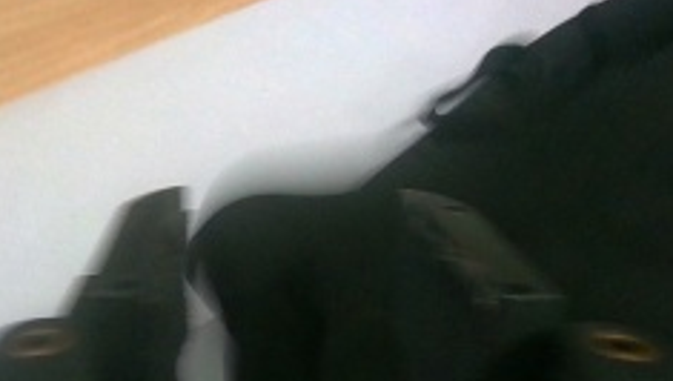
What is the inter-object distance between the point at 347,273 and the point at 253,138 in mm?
71

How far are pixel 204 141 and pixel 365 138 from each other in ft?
0.184

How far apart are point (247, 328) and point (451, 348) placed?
0.086 metres

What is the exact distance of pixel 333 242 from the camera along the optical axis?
0.175 metres

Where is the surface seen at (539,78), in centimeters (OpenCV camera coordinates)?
(6.8, -3.8, 23.0)

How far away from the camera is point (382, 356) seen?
0.498ft

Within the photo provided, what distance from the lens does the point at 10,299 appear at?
173mm

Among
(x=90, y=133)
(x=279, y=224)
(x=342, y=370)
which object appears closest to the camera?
(x=342, y=370)

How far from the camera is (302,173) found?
8.34 inches

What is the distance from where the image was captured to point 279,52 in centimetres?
24.4

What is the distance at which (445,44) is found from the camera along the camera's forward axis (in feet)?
0.839

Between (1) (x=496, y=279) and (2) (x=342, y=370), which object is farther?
(2) (x=342, y=370)

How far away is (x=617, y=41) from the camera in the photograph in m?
0.247

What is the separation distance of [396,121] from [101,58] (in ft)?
0.436

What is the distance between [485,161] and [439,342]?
129 millimetres

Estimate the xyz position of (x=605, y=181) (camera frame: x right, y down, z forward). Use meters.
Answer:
(0.082, -0.002, 0.209)

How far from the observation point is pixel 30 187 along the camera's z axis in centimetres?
19.6

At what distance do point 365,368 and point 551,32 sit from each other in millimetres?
152

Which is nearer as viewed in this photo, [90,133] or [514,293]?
[514,293]

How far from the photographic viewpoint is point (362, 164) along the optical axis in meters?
0.217

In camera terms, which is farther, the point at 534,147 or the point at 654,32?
the point at 654,32

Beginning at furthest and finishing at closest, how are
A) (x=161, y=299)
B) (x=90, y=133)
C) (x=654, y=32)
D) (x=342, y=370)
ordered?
(x=654, y=32)
(x=90, y=133)
(x=342, y=370)
(x=161, y=299)

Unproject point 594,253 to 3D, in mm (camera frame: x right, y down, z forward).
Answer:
(74, 19, 194)
